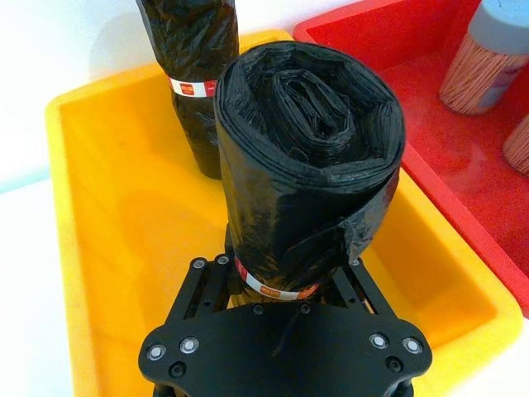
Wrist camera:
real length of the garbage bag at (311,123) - 2.9 inches
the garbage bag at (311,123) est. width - 1.8 inches
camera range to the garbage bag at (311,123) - 3.4 inches
